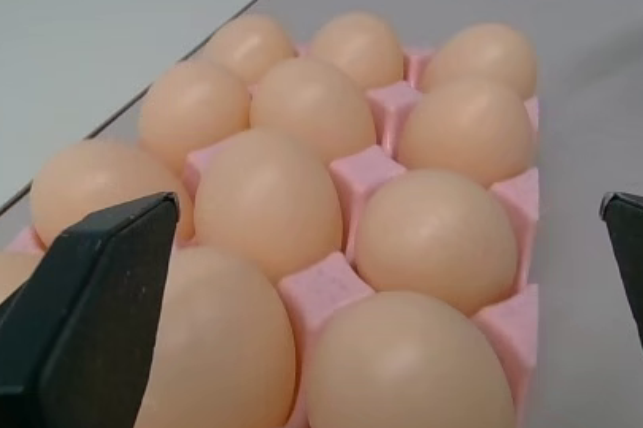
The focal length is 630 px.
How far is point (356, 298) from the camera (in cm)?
14.1
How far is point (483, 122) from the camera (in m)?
0.18
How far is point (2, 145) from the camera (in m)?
0.27
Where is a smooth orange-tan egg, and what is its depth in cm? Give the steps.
Position in the image: (307, 99)
Edges: (262, 80), (375, 138)
Size in the image = √((375 − 262)² + (138 − 80)²) = 127 px
Physical size ≈ 4.0 cm
Depth = focal length × physical size ÷ size in the image = 630 × 4.0 ÷ 127 = 19.8 cm
